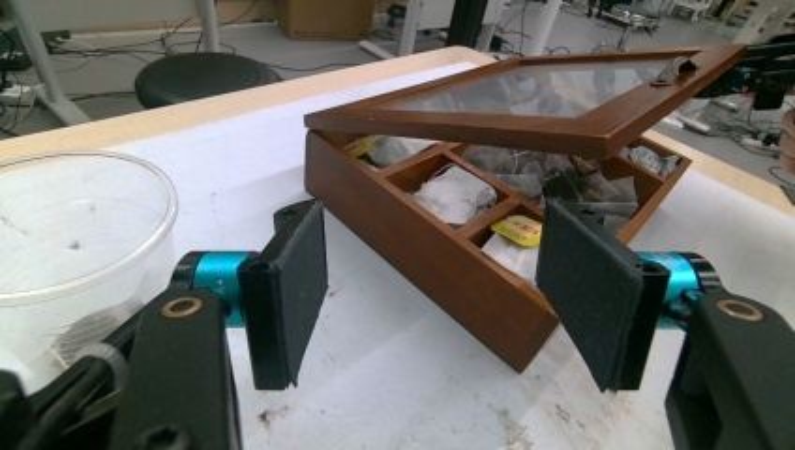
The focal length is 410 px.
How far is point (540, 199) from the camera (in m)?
0.276
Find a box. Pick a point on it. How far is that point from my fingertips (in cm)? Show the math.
Where the fingertips would meet: at (434, 232), depth ~ 11.2 cm
Box: at (314, 19), depth ~ 233.9 cm
Forward = object depth - fingertip depth = 233.9 - 11.2 = 222.7 cm
Right of the fingertips ~ -49.3 cm
Down from the fingertips ~ -118.8 cm
Straight-line distance = sqrt(forward**2 + right**2 + down**2) = sqrt(222.7**2 + (-49.3)**2 + (-118.8)**2) = 257.2 cm
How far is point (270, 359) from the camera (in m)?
0.079
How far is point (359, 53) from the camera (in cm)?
238.8
